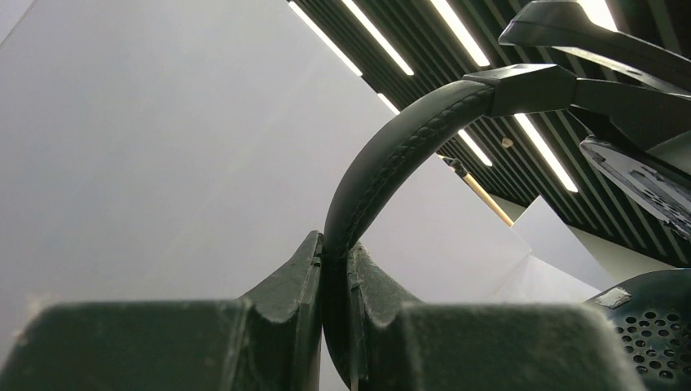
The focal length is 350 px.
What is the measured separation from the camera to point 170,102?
0.640 metres

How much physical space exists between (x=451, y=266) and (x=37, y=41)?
99.1 centimetres

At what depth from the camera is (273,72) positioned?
69.2 centimetres

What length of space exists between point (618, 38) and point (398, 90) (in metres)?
3.564

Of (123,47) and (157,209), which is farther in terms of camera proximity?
(157,209)

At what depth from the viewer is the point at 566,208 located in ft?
11.044

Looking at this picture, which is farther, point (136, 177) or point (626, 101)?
point (136, 177)

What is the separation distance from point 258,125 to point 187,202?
0.681 ft

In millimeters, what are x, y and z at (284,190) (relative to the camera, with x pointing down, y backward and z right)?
(-19, -760, -117)

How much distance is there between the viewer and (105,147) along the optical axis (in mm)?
619

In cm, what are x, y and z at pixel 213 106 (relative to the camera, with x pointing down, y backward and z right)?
(-17.6, -66.8, -24.0)

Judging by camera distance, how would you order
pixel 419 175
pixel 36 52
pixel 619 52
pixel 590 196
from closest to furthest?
pixel 619 52, pixel 36 52, pixel 419 175, pixel 590 196

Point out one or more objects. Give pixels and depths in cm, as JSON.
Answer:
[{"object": "black headphones", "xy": [391, 155], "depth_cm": 10.4}]

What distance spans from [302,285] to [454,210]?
0.889m

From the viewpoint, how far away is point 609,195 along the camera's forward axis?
2812mm

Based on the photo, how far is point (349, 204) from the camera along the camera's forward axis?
0.107 meters

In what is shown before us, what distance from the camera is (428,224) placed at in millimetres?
904

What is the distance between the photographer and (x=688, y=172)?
3.94 inches
